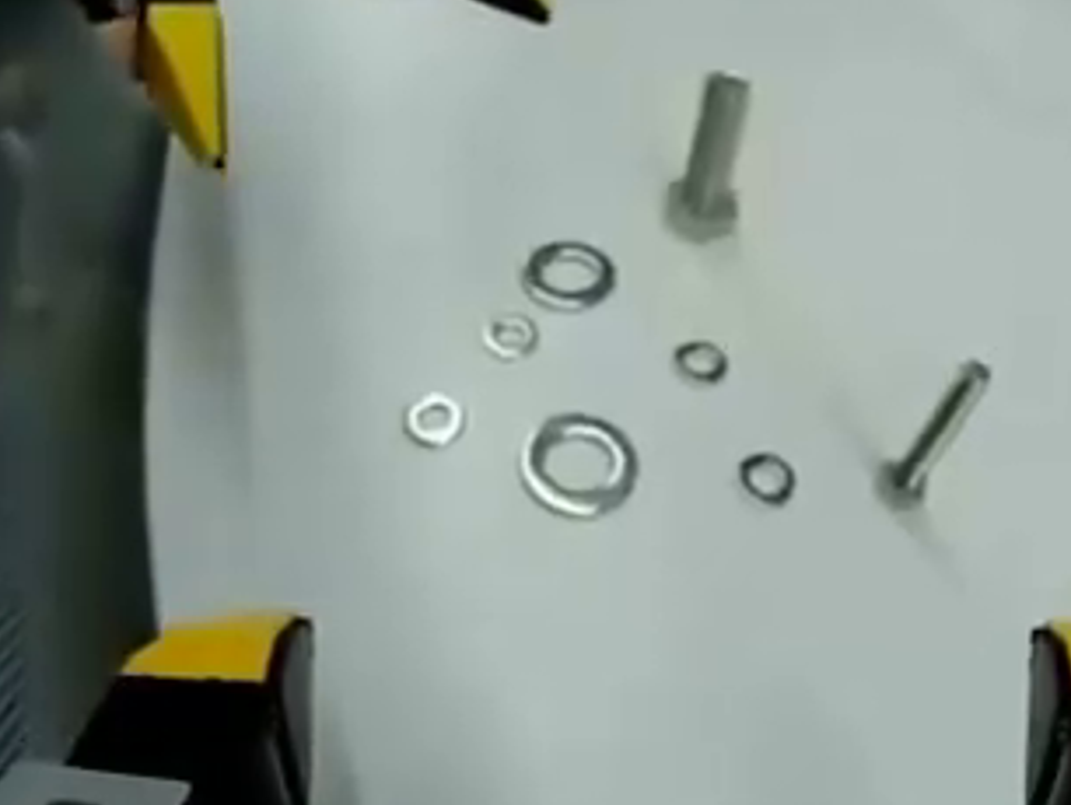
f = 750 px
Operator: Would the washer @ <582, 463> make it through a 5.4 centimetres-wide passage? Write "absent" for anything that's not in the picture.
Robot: yes
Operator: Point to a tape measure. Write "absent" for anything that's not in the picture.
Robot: absent
